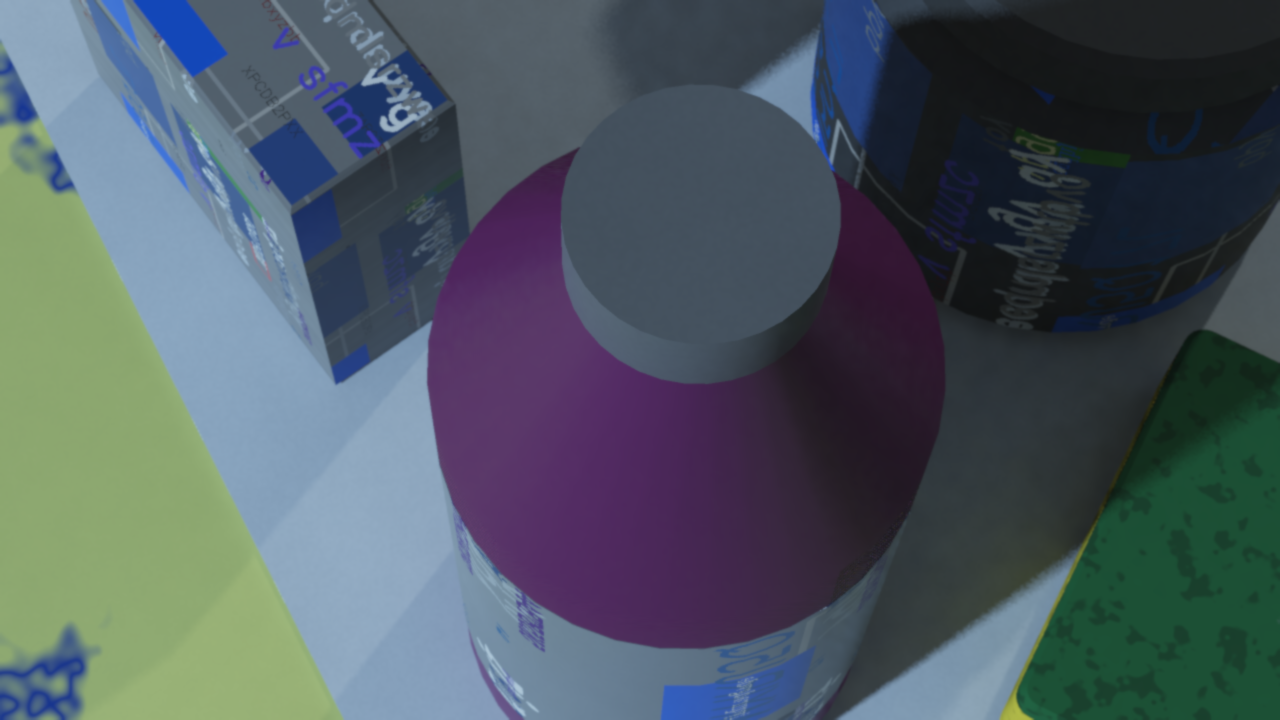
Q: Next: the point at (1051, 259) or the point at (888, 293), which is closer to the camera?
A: The point at (888, 293).
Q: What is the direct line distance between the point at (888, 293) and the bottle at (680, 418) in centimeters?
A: Roughly 3.6 cm.
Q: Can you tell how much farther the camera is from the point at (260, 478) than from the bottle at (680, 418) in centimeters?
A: Roughly 14.4 cm.
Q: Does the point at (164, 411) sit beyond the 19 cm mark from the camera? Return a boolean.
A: True
